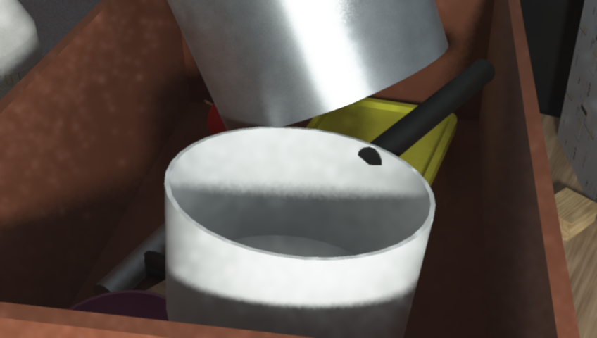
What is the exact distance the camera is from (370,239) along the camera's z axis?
1.799ft

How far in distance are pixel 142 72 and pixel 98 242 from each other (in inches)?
7.83

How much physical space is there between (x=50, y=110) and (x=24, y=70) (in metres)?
0.17

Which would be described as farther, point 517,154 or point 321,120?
point 321,120

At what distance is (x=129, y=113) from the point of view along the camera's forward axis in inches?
31.00

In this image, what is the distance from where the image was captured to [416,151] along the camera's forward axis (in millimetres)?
821

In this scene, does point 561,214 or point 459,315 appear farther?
point 561,214

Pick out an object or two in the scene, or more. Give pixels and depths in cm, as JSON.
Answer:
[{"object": "pot", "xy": [304, 217], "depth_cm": 57.0}]

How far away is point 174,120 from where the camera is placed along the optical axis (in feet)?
3.06

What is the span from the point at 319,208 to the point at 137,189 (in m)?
0.33

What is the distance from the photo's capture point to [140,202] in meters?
0.81

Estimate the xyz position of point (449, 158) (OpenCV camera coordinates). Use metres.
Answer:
(0.177, -0.012, 0.863)

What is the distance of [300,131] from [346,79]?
54mm

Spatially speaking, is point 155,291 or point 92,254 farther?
point 92,254

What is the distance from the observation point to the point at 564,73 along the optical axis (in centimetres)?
95.1

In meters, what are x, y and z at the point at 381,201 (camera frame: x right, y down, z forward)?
(0.060, 0.023, 0.531)

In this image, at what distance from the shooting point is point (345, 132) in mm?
863

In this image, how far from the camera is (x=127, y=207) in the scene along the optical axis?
0.80 m
